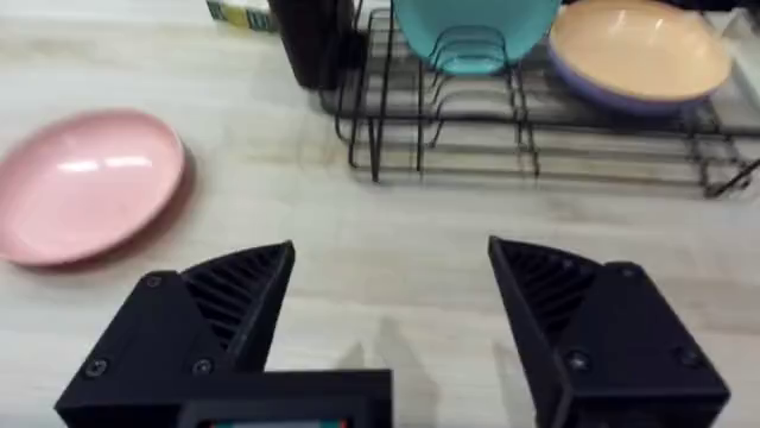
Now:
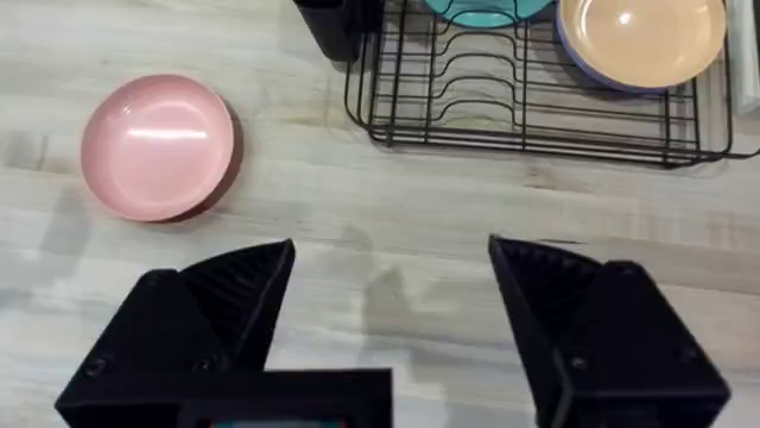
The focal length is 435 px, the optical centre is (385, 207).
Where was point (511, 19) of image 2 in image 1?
[502, 62]
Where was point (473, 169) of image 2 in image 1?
[479, 201]
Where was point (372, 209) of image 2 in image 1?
[353, 250]
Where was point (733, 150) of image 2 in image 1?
out of view
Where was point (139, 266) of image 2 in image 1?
[13, 333]
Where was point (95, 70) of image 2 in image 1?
[37, 117]
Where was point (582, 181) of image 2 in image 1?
[615, 210]
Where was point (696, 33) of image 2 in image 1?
[696, 62]
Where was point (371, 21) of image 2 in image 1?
[352, 59]
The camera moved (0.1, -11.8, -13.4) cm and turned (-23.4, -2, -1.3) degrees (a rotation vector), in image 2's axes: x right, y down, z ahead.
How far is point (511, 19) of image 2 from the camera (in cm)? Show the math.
Match in image 1: (502, 62)
Lens distortion: small
Corrected for the turn = (502, 62) rotated by (23.4, 2, 1.3) degrees = (560, -182)
Shift in y = -182 - 19 = -201 px
Pixels from centre = -182 - 207 = -389 px
Depth = (focal length * move down - pixels from centre * move ahead) / shift = (435 * (-11.8) - (-389) * (-13.4)) / (-201) = (-5133 - 5212.6) / (-201) = -10345.6 / (-201) = 51.5 cm
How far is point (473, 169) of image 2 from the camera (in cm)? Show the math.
Match in image 1: (479, 201)
Lens distortion: small
Corrected for the turn = (479, 201) rotated by (23.4, 2, 1.3) degrees = (507, 13)
Shift in y = 13 - 169 = -156 px
Pixels from centre = 13 - 207 = -194 px
Depth = (focal length * move down - pixels from centre * move ahead) / shift = (435 * (-11.8) - (-194) * (-13.4)) / (-156) = (-5133 - 2599.6) / (-156) = -7732.6 / (-156) = 49.6 cm
